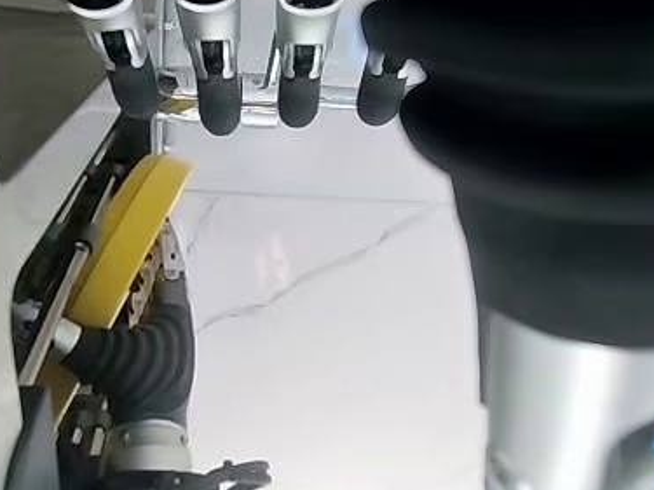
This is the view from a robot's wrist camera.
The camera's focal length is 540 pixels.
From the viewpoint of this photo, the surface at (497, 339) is 0.081 m away.
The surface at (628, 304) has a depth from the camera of 0.064 m.
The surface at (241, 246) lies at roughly 0.641 m from the camera.
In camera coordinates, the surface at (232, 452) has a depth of 0.799 m.
